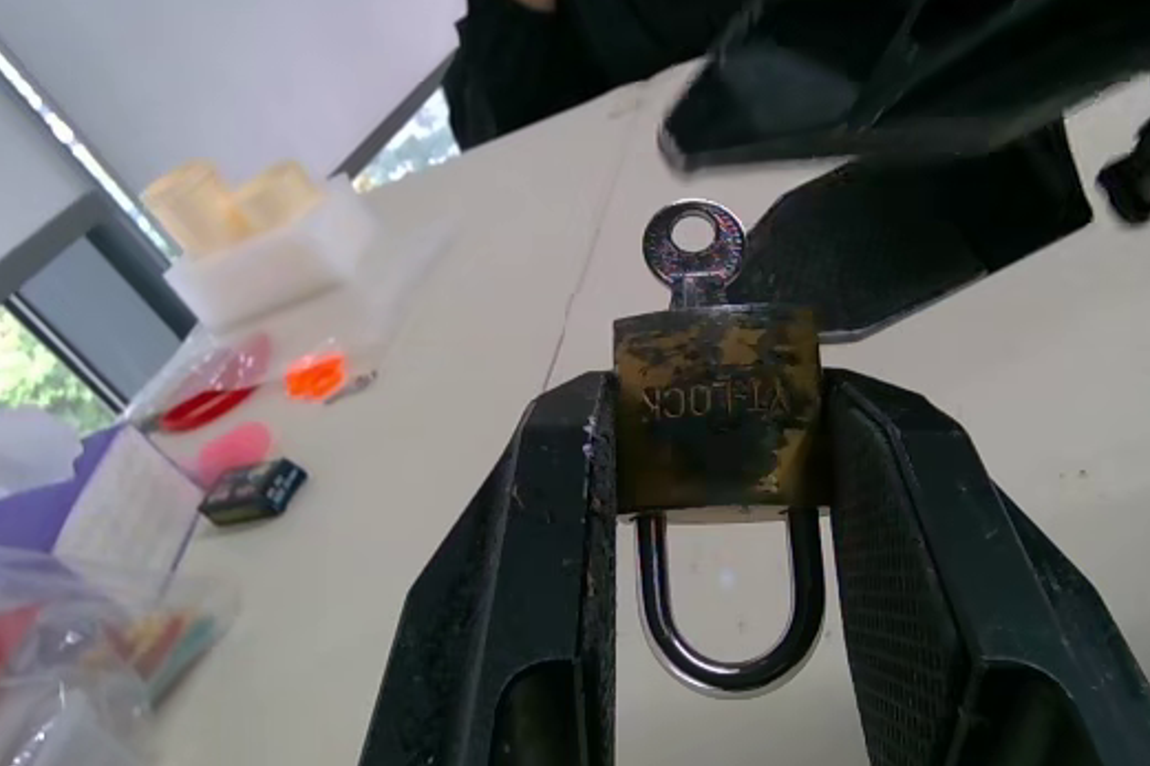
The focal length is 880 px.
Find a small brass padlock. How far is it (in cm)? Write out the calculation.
Position in the image: (716, 378)
Opposite edges: (709, 205), (731, 694)
Apparent span = sqrt((731 - 709)**2 + (694 - 205)**2) = 489 px
True span ~ 5.6 cm
Distance from the camera = focal length * true span / apparent span = 880 * 5.6 / 489 = 10.1 cm
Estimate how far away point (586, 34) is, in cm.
81.7
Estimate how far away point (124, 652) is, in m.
0.304
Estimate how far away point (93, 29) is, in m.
0.856
